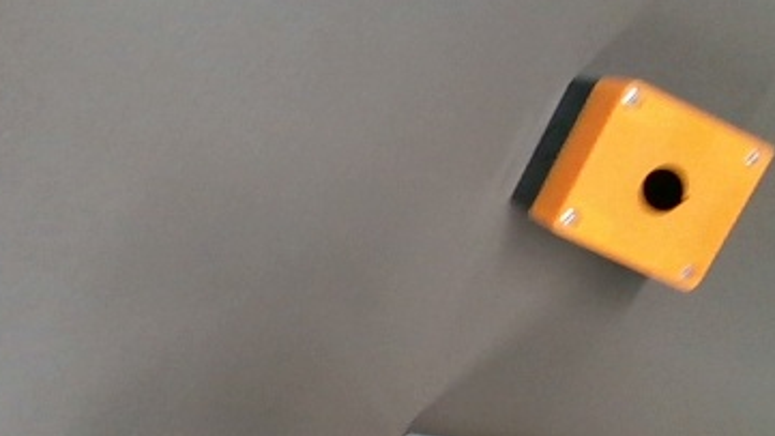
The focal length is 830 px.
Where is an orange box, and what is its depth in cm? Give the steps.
Position in the image: (636, 177)
Edges: (547, 131), (734, 223)
Span in the image = √((734 - 547)² + (223 - 131)²) = 208 px
Physical span ≈ 9.7 cm
Depth = focal length × physical span / span in the image = 830 × 9.7 / 208 = 38.7 cm
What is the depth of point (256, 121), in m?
0.41
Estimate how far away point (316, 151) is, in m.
0.42
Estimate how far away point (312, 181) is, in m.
0.42
